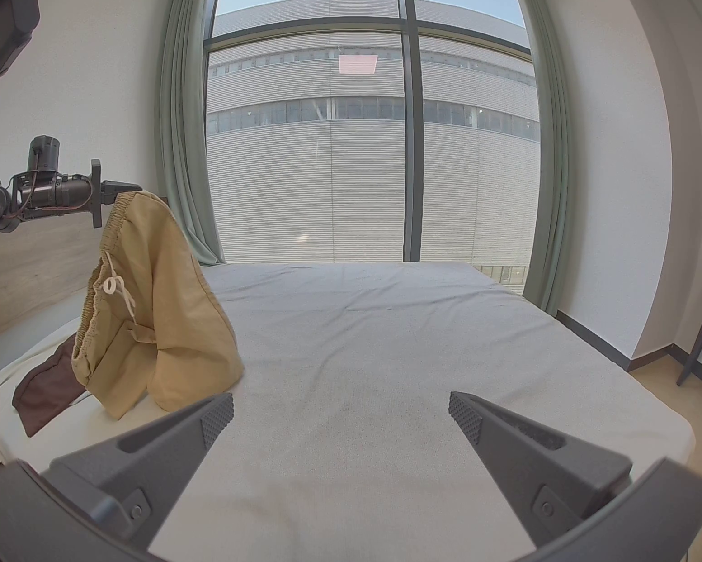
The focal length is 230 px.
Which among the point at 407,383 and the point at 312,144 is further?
the point at 312,144

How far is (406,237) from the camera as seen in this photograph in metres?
1.514

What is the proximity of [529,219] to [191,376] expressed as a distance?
2.012 m

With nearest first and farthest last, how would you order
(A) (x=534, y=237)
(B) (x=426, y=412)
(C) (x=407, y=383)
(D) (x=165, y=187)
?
(B) (x=426, y=412) < (C) (x=407, y=383) < (D) (x=165, y=187) < (A) (x=534, y=237)

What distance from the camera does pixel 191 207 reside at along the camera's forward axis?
1.259 meters

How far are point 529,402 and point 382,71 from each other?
1.841m

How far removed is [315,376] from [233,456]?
236 millimetres

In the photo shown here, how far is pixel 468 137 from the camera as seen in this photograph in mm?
1279

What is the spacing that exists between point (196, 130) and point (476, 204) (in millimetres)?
1856

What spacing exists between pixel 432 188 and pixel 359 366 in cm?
125.4

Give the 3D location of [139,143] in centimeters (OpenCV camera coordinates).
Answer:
(-130.9, -86.0, 99.1)

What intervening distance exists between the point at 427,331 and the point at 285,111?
1531 mm

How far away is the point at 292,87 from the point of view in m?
1.234

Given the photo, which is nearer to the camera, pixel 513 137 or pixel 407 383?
pixel 407 383

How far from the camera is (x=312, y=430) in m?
0.358

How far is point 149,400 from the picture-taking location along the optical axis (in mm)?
339

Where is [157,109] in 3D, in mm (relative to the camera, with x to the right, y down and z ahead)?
(-1286, -1147, 1036)

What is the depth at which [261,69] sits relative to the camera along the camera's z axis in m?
1.173

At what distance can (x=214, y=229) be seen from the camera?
53.60 inches

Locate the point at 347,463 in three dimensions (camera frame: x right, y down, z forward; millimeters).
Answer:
(-3, 275, 300)

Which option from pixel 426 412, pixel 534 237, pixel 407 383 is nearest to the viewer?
pixel 426 412

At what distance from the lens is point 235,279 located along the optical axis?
3.693ft

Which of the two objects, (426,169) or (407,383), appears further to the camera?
(426,169)
